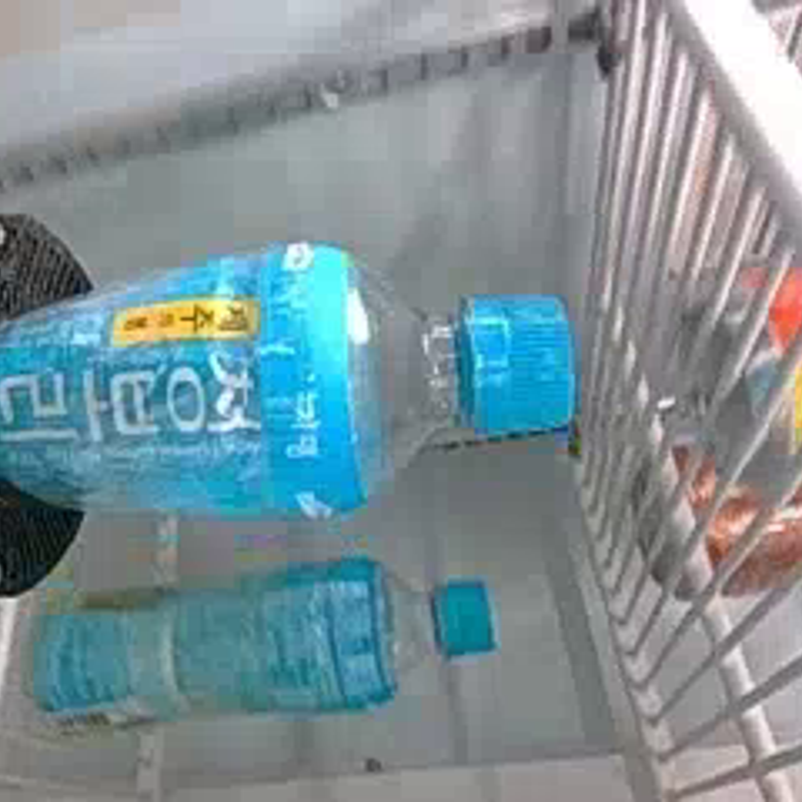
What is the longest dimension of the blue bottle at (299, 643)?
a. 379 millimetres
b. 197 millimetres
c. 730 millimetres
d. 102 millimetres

b. 197 millimetres

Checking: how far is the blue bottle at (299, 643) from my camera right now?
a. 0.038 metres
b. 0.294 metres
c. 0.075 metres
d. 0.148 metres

b. 0.294 metres

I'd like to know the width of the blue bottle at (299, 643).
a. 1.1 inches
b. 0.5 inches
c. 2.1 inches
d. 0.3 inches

c. 2.1 inches

